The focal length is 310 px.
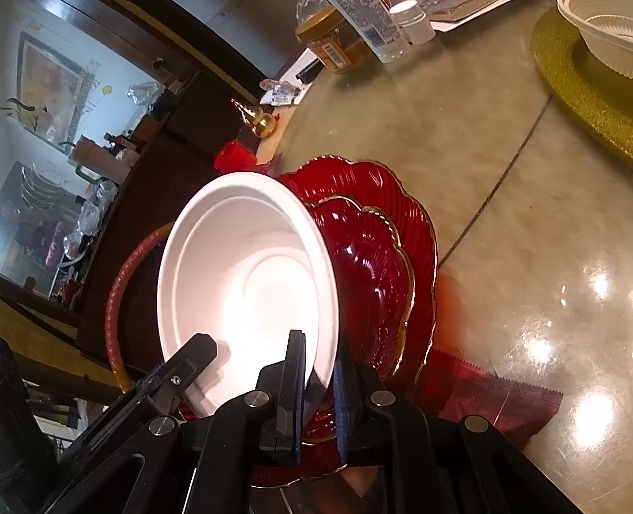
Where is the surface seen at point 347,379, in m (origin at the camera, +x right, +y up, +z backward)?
(0.010, -0.038, -0.089)

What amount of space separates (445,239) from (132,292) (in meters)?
0.984

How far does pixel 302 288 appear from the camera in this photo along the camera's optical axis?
0.518 ft

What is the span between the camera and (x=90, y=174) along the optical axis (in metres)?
0.903

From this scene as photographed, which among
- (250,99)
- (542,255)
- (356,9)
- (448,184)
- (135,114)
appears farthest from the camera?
(250,99)

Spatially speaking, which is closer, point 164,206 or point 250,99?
point 164,206

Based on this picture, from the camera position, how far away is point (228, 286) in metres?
0.188

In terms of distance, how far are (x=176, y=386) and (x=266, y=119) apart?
1.409 feet

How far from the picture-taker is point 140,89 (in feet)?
3.264

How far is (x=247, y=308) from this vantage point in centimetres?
18.5

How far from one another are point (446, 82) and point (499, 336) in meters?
0.258

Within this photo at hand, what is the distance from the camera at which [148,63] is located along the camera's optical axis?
3.618 feet

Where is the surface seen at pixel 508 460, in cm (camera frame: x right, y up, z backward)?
(4.7, -4.9, -5.1)

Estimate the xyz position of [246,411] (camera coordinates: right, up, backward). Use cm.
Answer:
(-1.9, -4.1, -7.2)

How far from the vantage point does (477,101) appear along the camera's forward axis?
229 millimetres

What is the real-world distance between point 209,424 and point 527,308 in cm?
17.1

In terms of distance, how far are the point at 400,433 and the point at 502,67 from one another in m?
0.331

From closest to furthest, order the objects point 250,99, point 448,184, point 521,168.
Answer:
point 521,168 → point 448,184 → point 250,99

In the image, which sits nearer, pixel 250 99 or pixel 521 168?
pixel 521 168

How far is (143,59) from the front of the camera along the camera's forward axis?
108.1 cm

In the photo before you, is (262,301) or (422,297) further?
(262,301)

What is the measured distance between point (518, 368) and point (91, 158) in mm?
1245

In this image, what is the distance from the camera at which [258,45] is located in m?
1.467
